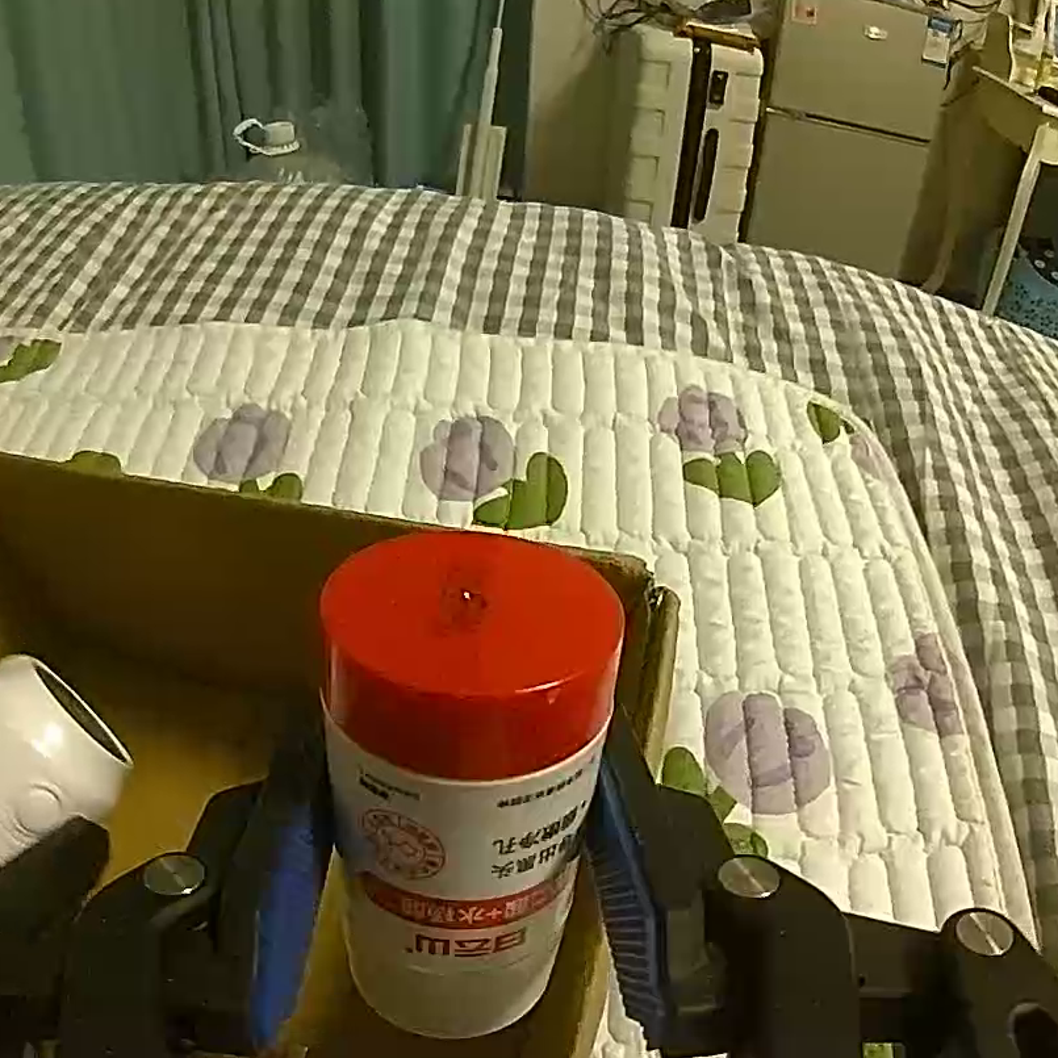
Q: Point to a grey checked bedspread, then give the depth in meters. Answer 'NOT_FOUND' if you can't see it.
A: (1052, 483), 0.317 m
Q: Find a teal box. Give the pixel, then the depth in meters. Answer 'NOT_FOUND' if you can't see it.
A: NOT_FOUND
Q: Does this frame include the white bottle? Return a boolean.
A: True
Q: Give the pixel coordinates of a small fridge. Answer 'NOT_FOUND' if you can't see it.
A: (841, 101)
